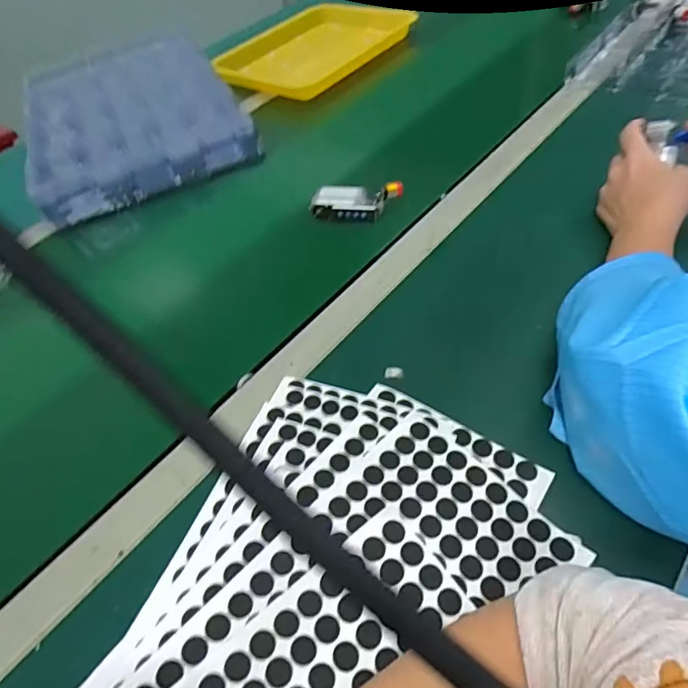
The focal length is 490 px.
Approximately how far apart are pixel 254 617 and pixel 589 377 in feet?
0.812

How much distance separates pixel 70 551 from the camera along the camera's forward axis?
35.7 centimetres

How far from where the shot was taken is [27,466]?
1.679ft

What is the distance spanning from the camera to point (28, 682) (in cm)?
32.0

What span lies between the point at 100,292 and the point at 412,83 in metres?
0.636

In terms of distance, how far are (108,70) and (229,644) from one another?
3.145 feet

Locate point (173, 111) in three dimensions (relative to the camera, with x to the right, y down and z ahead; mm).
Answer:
(-271, -369, 777)

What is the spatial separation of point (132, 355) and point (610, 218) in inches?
30.93

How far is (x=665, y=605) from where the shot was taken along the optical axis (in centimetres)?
21.7

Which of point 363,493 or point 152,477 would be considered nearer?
point 363,493

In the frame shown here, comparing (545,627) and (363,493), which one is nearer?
(545,627)

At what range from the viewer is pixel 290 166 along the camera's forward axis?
2.790 feet

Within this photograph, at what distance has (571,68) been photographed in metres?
0.712

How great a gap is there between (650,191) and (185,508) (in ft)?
1.592

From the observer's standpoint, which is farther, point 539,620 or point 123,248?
point 123,248

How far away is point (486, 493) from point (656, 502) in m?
0.100

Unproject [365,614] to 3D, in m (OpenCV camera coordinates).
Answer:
(0.013, 0.159, 0.288)

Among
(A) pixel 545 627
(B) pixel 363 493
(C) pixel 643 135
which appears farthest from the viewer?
(C) pixel 643 135

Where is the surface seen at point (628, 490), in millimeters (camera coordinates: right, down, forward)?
(176, 91, 304)

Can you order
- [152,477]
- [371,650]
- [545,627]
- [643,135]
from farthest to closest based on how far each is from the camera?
[643,135] → [152,477] → [371,650] → [545,627]

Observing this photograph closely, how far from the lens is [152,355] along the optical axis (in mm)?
931

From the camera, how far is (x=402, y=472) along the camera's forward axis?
1.136 feet

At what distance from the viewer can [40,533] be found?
0.564m
